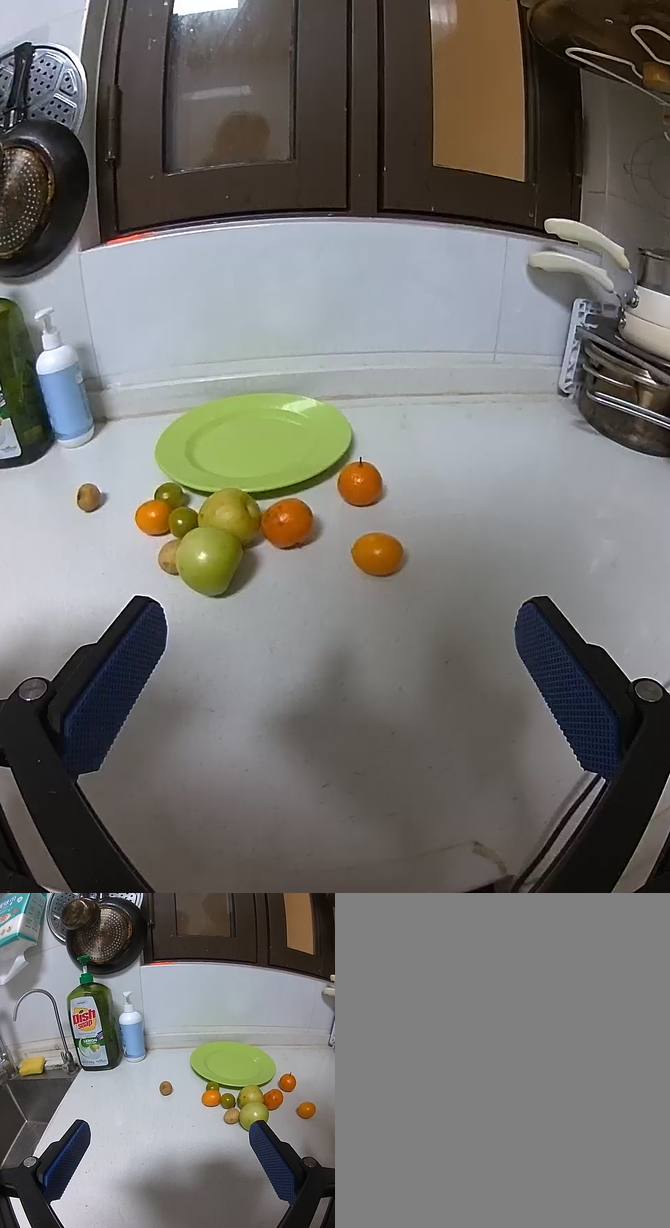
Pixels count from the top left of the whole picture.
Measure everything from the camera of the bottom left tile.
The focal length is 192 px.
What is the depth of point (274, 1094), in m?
0.320
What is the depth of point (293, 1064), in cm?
47.5
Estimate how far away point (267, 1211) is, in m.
0.171
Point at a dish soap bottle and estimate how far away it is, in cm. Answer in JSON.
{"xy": [94, 1029], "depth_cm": 42.7}
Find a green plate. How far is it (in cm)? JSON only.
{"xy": [233, 1064], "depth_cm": 48.0}
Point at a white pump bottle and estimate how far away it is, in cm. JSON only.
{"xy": [132, 1034], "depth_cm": 47.4}
